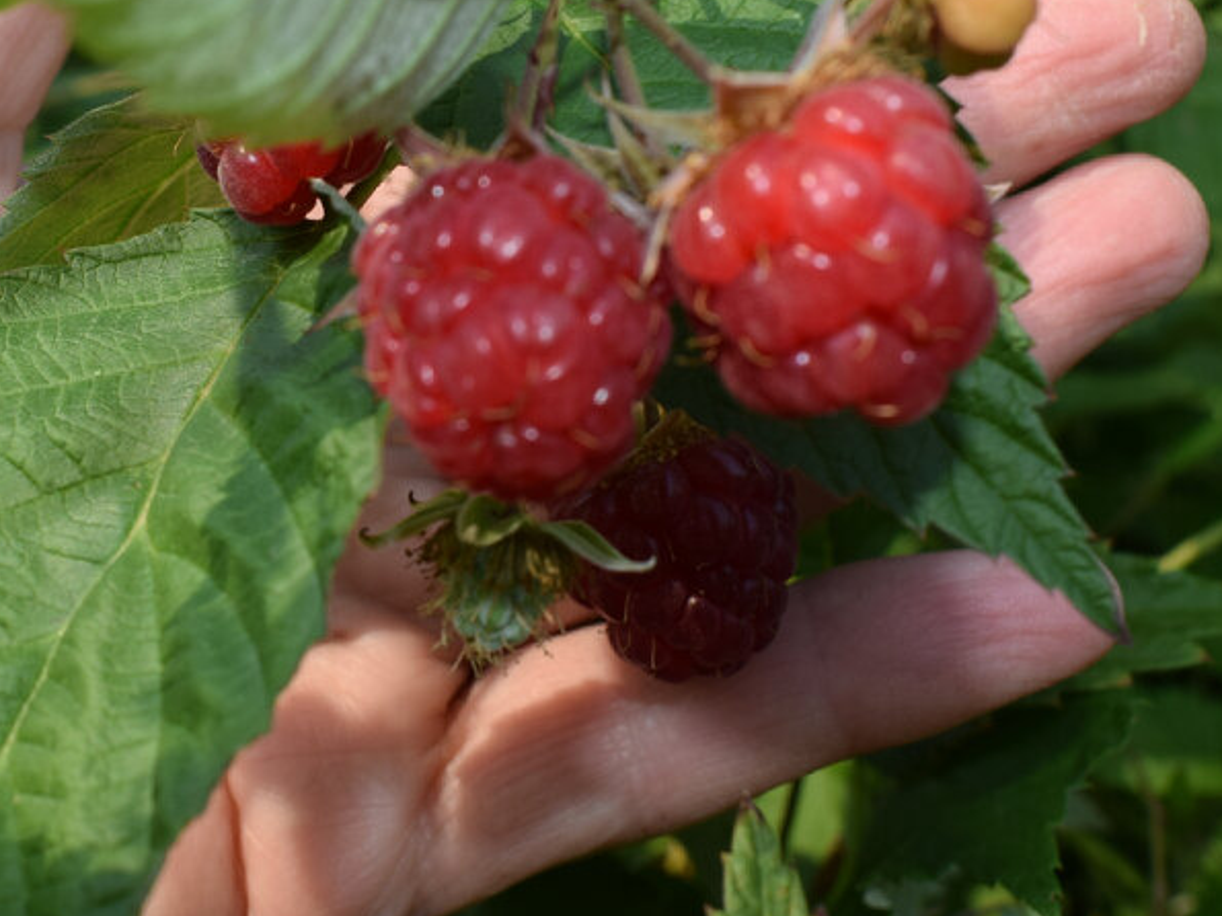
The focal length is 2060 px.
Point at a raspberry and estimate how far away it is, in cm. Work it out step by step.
Pixel: (843, 255)
Edges: (793, 417), (894, 79)
Span in pixels = √((894 − 793)² + (417 − 79)²) = 353 px
Actual span ≈ 2.2 cm
Distance = focal length × actual span / span in pixels = 2060 × 2.2 / 353 = 12.8 cm
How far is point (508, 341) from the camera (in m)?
0.13
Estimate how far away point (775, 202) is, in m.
0.13
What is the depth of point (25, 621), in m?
0.15
